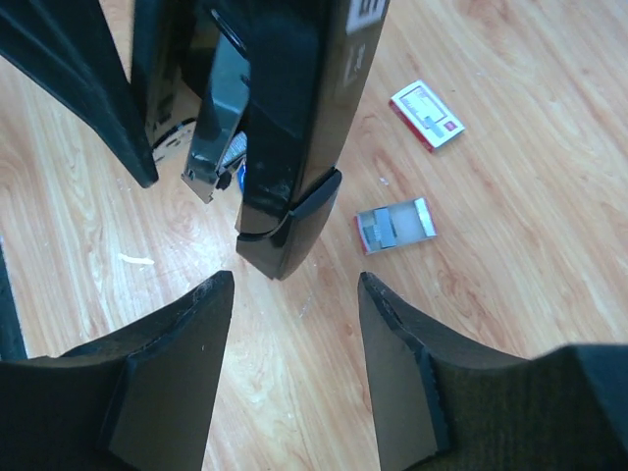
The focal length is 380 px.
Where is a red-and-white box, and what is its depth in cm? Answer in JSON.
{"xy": [419, 108], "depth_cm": 37.7}
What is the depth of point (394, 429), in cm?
8.9
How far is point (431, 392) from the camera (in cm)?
6.3
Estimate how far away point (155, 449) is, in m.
0.077
